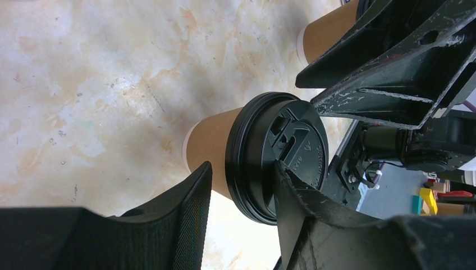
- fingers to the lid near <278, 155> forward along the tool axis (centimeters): 0.5
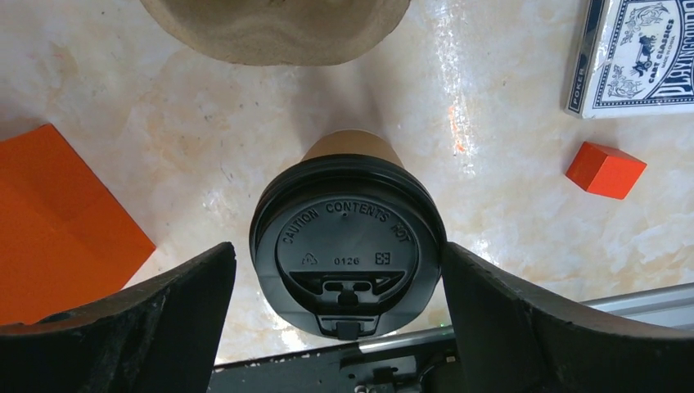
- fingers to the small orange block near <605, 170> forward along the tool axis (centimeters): 6.5
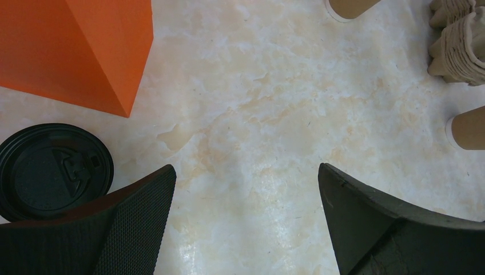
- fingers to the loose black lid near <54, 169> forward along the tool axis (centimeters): 4.3
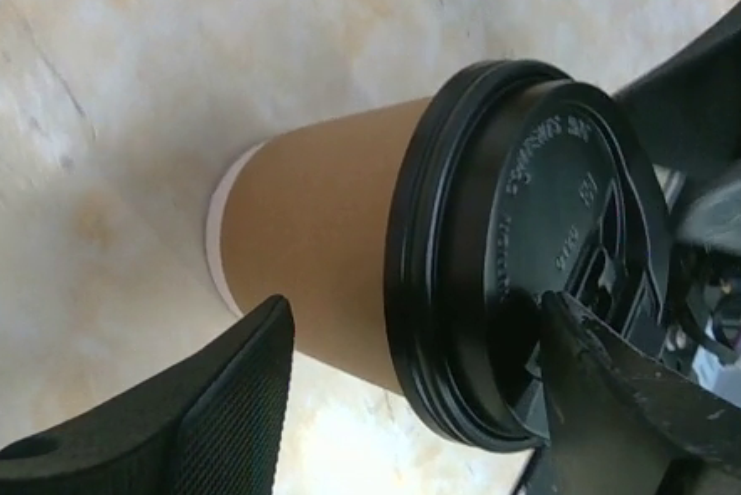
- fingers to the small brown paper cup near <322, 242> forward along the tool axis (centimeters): 1.8
